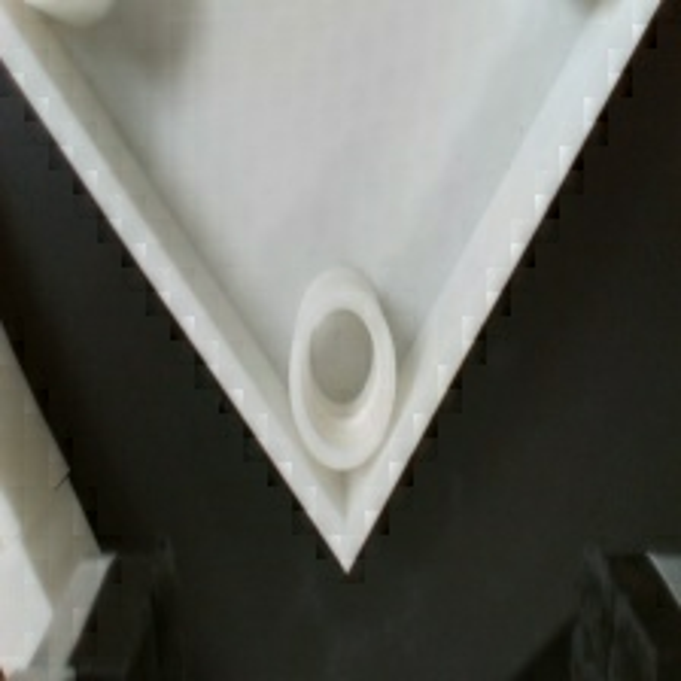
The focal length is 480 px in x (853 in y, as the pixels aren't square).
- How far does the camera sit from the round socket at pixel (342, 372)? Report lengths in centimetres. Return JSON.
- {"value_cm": 17.4}
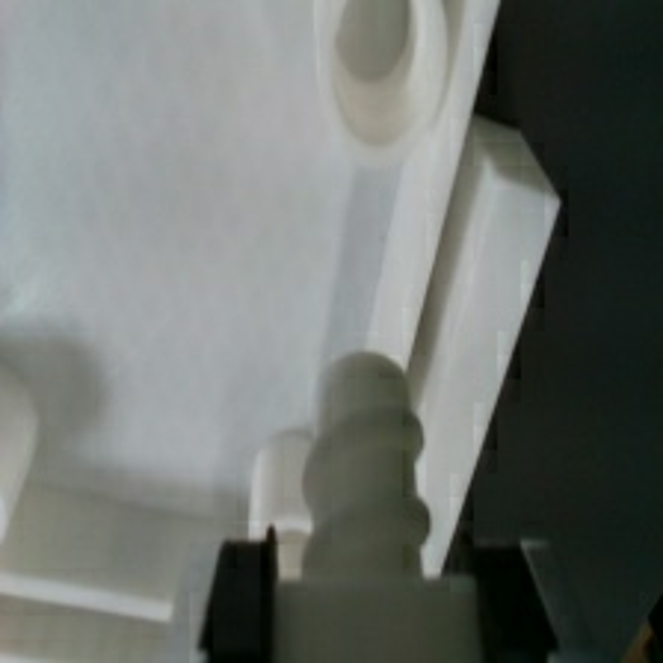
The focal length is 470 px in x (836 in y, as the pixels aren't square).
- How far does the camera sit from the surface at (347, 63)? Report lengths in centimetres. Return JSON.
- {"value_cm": 14.4}
